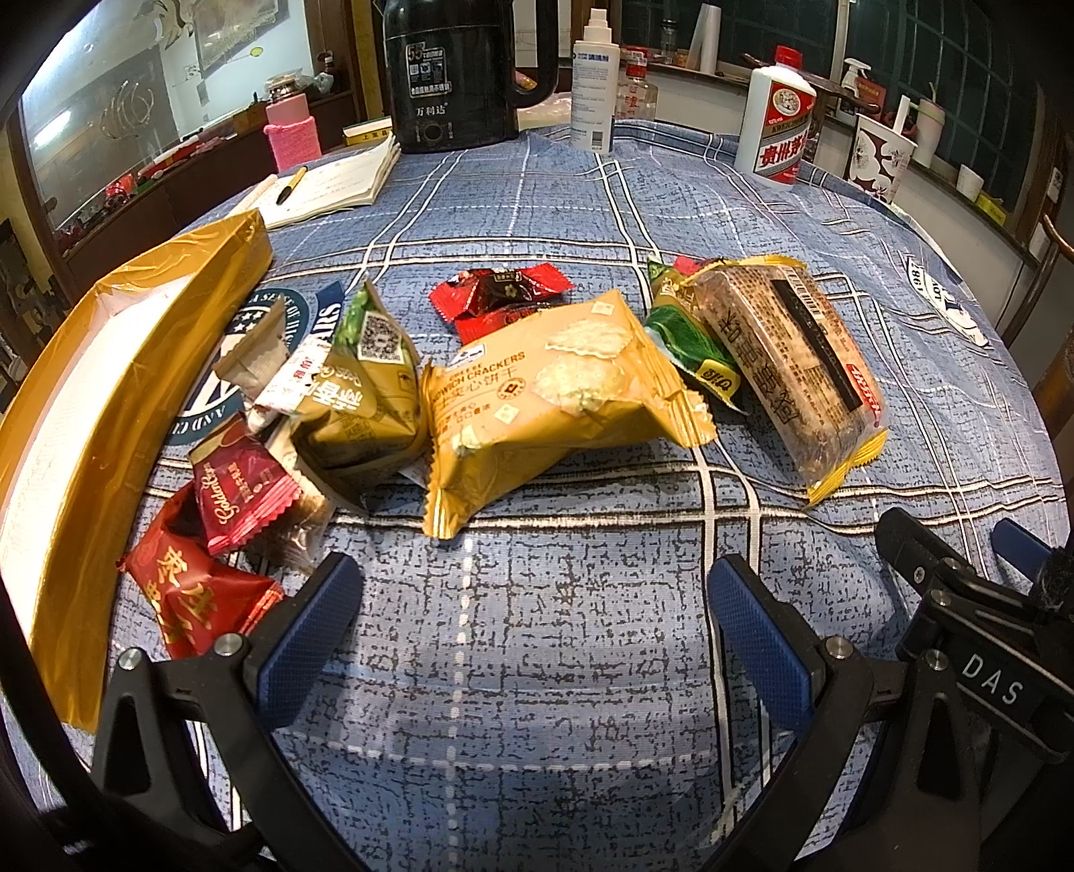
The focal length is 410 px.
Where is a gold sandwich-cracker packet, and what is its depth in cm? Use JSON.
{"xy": [538, 396], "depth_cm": 10.2}
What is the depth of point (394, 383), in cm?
9.5
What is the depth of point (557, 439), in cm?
10.1
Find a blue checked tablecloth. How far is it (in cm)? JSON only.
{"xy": [538, 638], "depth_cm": 9.9}
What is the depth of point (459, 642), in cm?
9.8
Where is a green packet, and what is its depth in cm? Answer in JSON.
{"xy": [692, 343], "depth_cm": 13.7}
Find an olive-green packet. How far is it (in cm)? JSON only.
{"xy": [363, 390], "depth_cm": 9.4}
